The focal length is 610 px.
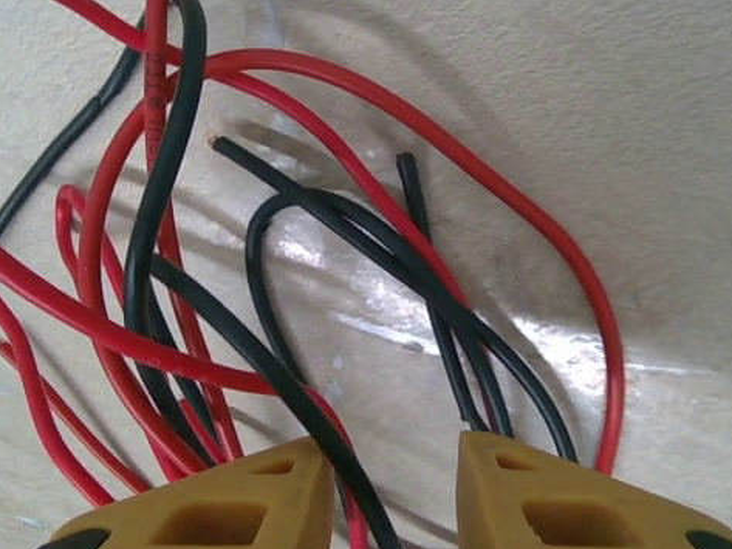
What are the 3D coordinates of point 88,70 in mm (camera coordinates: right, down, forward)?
(-57, -42, 125)

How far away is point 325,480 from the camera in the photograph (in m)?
0.087

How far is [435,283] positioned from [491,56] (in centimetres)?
4.1

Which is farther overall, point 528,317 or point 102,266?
point 102,266

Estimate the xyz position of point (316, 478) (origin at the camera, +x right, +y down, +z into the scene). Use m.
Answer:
(-0.006, 0.026, 0.080)

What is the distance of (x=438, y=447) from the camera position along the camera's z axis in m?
0.132

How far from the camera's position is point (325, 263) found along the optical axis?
124 mm

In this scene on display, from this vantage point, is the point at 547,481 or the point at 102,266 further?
the point at 102,266

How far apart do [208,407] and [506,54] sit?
9.2cm

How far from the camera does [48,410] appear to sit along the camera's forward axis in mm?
165

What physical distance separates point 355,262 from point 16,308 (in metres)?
0.095

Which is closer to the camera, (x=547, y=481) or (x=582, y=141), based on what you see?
(x=547, y=481)

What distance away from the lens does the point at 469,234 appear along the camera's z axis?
112 mm

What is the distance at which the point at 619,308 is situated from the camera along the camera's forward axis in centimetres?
10.8

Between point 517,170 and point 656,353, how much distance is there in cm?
4.2

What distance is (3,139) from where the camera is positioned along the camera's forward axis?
0.457 feet

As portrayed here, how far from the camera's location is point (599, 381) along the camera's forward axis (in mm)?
114

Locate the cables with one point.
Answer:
[259,280]
